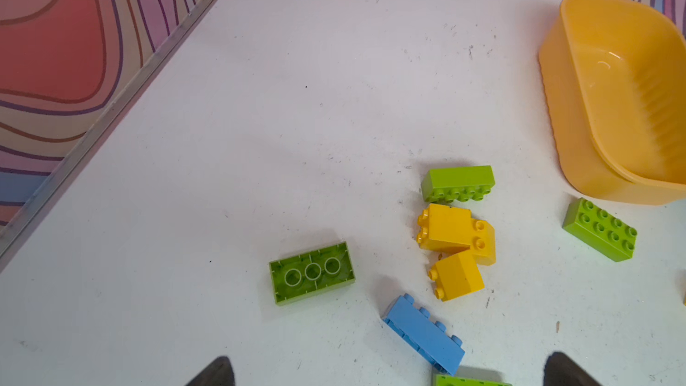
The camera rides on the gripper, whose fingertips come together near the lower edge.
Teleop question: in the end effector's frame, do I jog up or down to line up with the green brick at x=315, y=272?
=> down
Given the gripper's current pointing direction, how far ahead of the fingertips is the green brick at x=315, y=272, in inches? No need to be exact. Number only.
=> 6
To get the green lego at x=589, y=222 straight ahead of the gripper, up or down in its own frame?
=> down
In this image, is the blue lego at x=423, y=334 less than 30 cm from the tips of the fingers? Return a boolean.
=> True
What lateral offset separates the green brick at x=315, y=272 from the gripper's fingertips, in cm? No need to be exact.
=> 6 to the left
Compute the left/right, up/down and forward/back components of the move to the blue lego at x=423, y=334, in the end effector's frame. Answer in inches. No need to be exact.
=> 1 to the right, 4 down, 4 forward
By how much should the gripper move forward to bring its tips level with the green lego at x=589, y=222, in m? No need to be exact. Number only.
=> 0.20
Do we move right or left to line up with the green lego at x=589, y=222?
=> right
